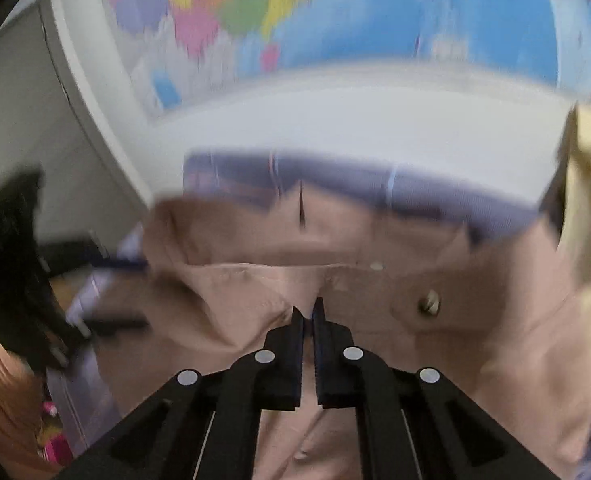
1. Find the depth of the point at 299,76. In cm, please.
around 22.5 centimetres
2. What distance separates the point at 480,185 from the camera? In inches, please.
around 6.9 inches
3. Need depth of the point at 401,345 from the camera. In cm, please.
around 15.1 centimetres
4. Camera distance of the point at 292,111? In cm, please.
around 26.7 centimetres
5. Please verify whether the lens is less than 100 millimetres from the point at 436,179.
no
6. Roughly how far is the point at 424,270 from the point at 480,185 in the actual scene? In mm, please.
around 97 millimetres
